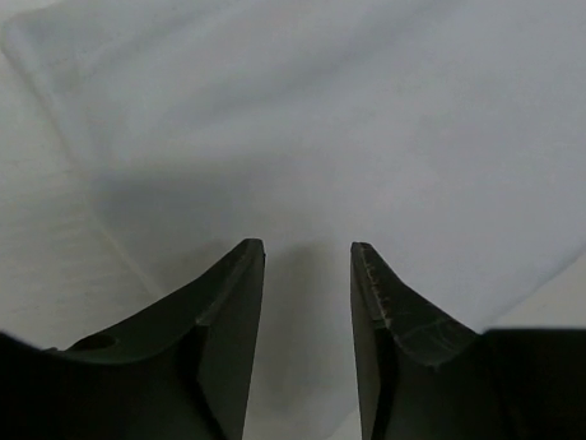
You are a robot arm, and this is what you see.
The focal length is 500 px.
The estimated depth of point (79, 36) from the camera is 0.162 metres.
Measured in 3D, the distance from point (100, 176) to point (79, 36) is 0.047 metres.
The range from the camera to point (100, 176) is 0.177 metres.
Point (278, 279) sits 0.205 metres from the camera.
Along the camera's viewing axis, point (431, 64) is 0.194 metres out.
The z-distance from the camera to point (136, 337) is 0.079 metres.
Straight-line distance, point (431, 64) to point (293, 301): 0.111 metres.
